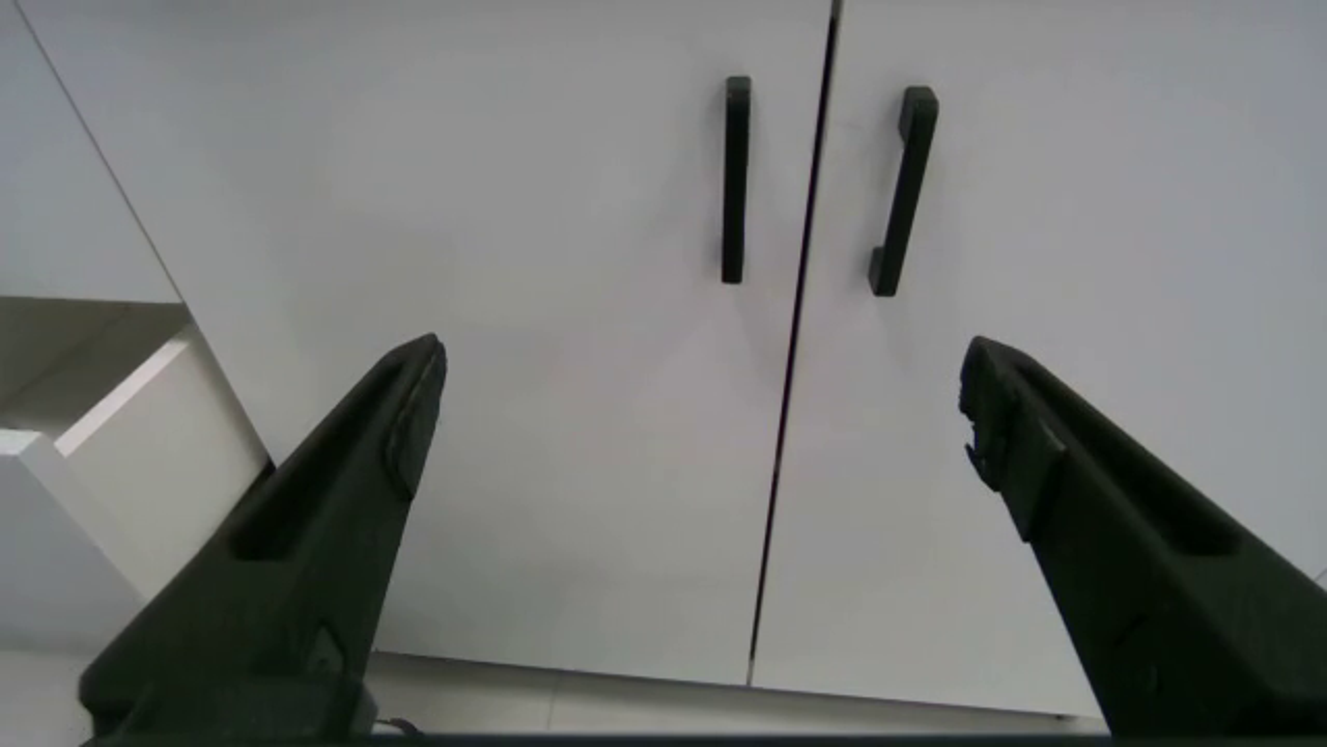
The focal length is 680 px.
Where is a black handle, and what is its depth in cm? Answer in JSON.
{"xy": [919, 115], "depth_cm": 32.5}
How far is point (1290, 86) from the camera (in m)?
0.32
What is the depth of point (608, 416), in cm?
48.9
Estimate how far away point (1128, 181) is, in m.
0.36
